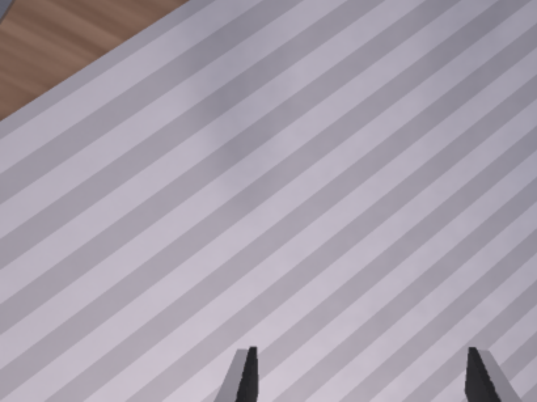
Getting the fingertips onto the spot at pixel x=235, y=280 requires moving 0.046 m to the left, 0.009 m up and 0.036 m forward.
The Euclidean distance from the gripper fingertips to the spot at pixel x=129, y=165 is 0.106 m.
